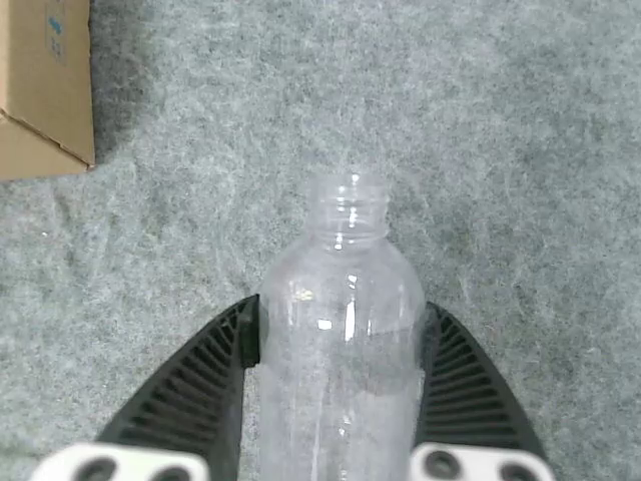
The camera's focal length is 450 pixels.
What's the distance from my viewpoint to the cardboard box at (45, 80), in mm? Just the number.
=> 154
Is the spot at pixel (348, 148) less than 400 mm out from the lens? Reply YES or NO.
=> YES
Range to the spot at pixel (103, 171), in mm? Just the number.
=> 187
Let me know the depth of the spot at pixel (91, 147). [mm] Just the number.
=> 182
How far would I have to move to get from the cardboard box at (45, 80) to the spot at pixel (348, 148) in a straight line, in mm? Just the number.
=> 111
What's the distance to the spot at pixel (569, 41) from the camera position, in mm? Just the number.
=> 193
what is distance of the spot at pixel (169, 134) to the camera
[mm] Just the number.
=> 189
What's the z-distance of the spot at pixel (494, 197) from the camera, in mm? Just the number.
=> 184
